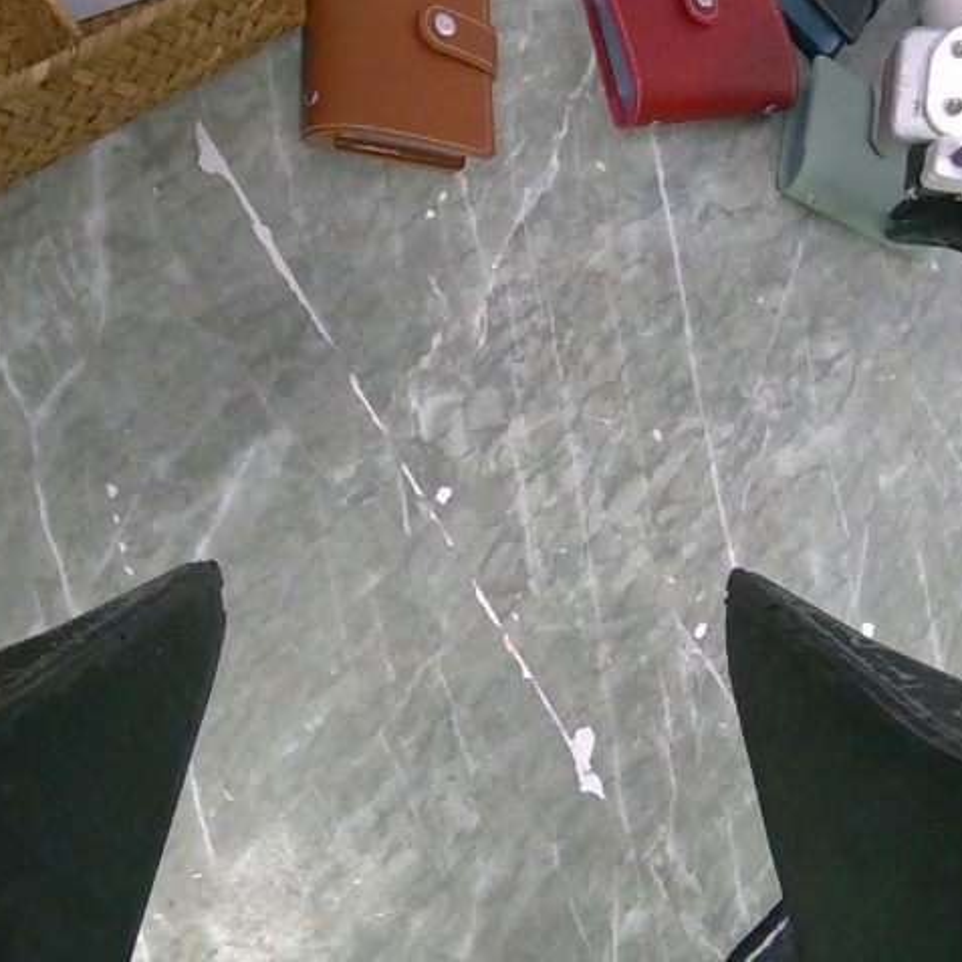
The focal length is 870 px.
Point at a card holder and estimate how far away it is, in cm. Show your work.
Position in the image: (398, 49)
Edges: (305, 82), (493, 82)
Size in pixels = 493 - 305 = 188 px
Real size ≈ 8.0 cm
Distance = focal length · real size / size in pixels = 870 · 8.0 / 188 = 37.0 cm
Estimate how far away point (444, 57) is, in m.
0.366
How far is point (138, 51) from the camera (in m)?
0.286
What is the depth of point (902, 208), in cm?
45.6
